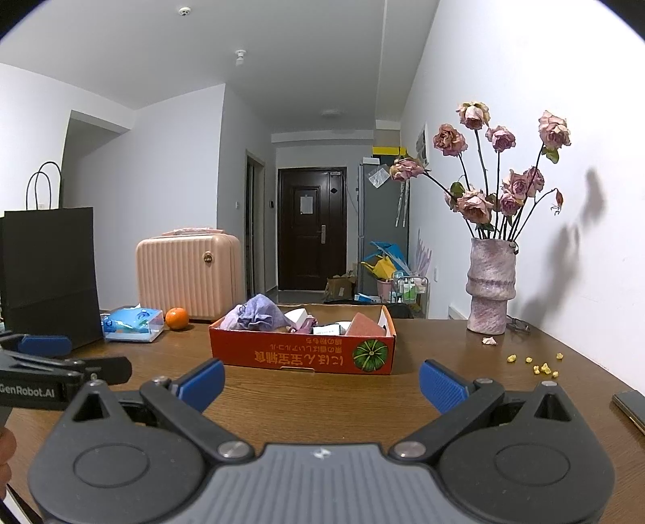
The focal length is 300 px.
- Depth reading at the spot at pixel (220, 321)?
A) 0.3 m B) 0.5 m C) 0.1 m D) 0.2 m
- B)
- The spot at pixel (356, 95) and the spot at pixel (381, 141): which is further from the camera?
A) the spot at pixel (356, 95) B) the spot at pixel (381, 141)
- B)
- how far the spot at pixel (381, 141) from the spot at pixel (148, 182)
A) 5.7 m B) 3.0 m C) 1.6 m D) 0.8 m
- B)
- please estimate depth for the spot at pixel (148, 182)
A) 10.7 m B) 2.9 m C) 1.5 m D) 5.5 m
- B)
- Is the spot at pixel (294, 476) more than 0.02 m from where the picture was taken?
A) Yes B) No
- A)
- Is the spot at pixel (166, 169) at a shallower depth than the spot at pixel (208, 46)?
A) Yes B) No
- B)
